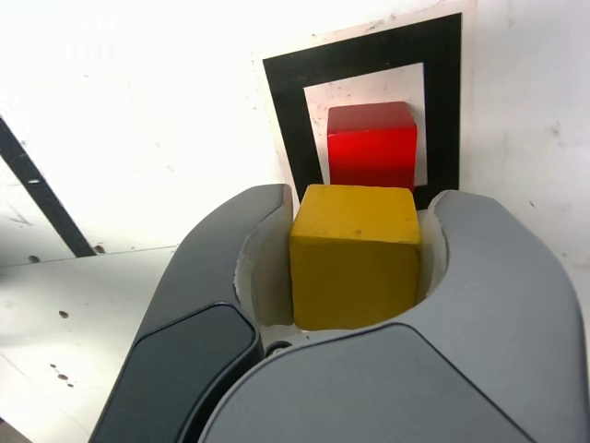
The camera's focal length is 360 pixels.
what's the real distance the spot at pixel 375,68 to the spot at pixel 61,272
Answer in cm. Close to 29 cm.
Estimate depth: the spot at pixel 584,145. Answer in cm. Around 19 cm.
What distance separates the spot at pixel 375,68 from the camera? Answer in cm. 18 cm.
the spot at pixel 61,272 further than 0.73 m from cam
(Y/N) N
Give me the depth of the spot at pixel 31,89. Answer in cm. Close to 21 cm.
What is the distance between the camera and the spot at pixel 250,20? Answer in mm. About 176 mm from the camera.
